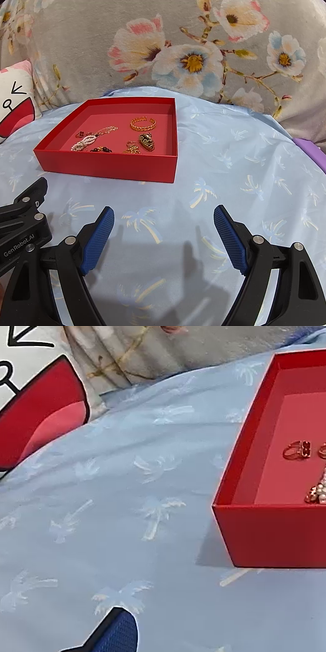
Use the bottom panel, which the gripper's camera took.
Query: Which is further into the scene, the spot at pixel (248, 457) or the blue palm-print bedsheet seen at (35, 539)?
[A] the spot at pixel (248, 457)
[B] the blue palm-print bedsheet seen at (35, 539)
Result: B
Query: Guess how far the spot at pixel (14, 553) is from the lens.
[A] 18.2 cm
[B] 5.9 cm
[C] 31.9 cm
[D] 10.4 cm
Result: C
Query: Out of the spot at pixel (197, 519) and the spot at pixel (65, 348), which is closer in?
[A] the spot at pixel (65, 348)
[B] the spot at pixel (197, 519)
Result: B
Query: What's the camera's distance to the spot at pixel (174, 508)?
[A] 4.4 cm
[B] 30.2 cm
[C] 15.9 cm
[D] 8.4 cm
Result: B
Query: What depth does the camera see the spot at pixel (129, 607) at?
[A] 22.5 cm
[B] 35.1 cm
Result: A
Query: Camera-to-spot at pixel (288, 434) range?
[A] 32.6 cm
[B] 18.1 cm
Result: A
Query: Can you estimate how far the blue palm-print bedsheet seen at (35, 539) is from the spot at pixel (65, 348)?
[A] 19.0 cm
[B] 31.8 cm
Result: B
